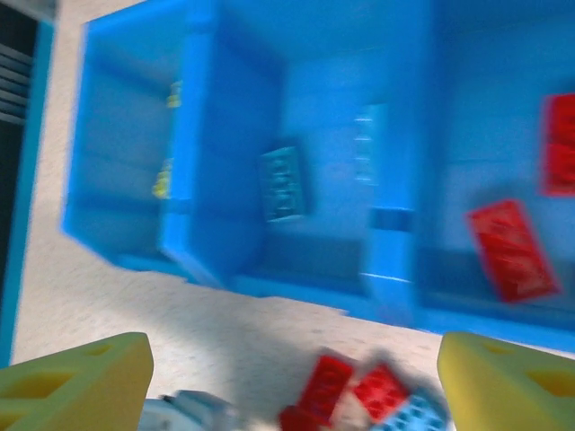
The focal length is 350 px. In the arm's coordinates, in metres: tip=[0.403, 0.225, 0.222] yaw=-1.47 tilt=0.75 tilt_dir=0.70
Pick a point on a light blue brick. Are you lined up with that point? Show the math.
Light blue brick: pixel (283, 184)
Where the gripper would land if lowered straight down: (392, 305)
Offset right in the picture ≈ -0.105 m
Offset up in the picture ≈ 0.096 m
Picture right, in the arm's axes = (cos(yaw), sin(yaw)) = (cos(-1.47), sin(-1.47)) = (0.101, -0.995)
Picture up, in the arm's axes = (-sin(yaw), cos(yaw)) = (0.995, 0.101)
Move = offset right · picture right + offset up · picture up = -0.105 · (0.101, -0.995) + 0.096 · (0.995, 0.101) = (0.085, 0.114) m
Goal = tip + move = (0.403, 0.225) + (0.085, 0.114) = (0.488, 0.339) m
Distance to move = √(0.085² + 0.114²) = 0.142 m
Lined up (within 0.02 m)? 0.142 ≥ 0.02, so no
